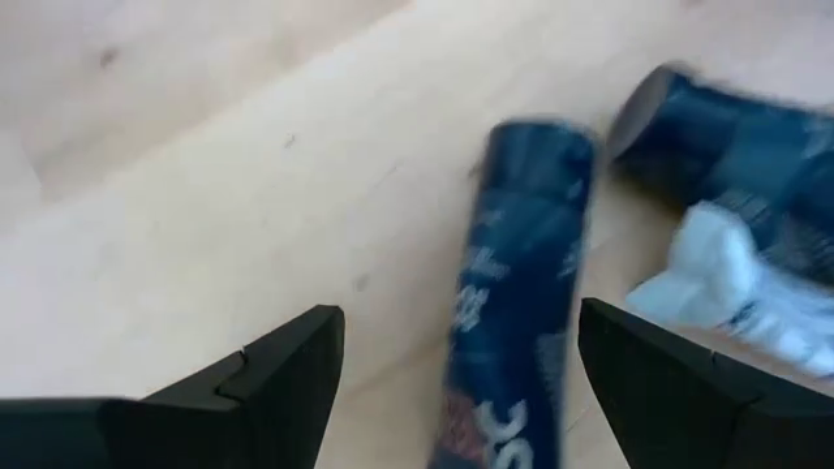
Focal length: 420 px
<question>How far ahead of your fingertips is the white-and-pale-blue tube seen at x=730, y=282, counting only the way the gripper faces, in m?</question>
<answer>0.010 m</answer>
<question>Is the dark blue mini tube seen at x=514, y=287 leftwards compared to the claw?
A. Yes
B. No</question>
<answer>B</answer>
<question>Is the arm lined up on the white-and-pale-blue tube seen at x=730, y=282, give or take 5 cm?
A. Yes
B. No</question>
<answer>B</answer>
